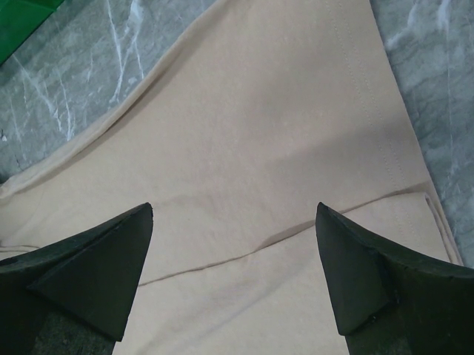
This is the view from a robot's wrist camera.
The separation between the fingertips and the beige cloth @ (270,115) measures ninety-five millimetres.
